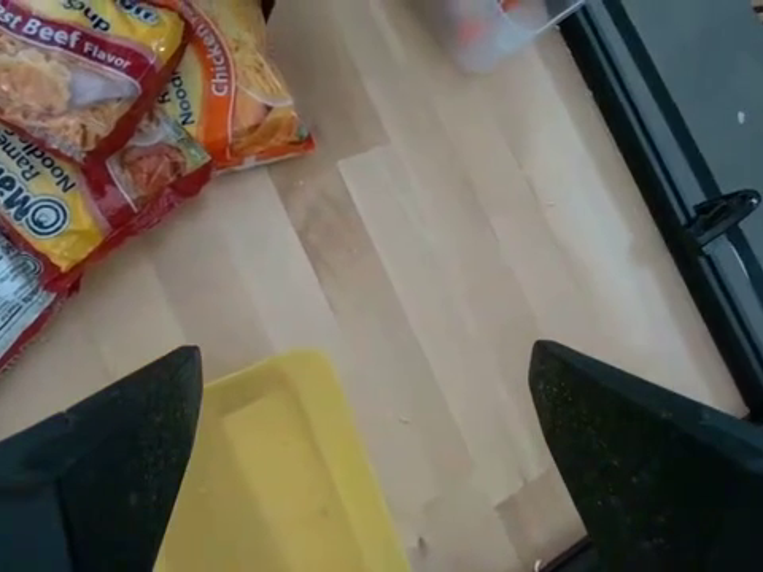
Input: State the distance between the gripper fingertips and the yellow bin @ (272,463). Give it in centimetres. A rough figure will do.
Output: approximately 23 centimetres
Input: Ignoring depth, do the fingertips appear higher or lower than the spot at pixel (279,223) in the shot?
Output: lower
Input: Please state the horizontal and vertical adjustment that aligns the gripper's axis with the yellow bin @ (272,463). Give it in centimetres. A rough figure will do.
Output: left 4 centimetres, down 16 centimetres
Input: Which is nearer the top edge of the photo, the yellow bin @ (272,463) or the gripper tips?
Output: the gripper tips
